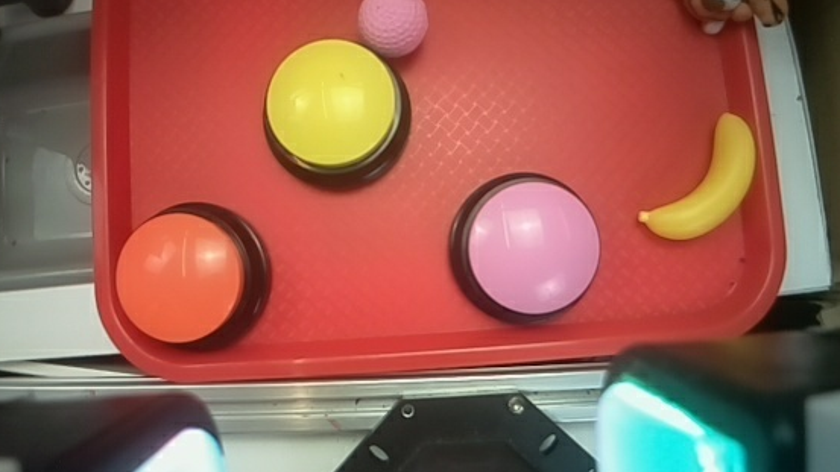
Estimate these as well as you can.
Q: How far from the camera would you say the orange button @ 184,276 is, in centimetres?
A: 27.5 centimetres
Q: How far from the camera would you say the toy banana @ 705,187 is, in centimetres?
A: 28.7 centimetres
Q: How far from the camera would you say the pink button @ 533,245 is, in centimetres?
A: 27.2 centimetres
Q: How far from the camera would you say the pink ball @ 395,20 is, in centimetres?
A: 27.9 centimetres
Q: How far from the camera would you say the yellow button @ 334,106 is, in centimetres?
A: 27.1 centimetres
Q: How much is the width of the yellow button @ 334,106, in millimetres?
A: 73 millimetres
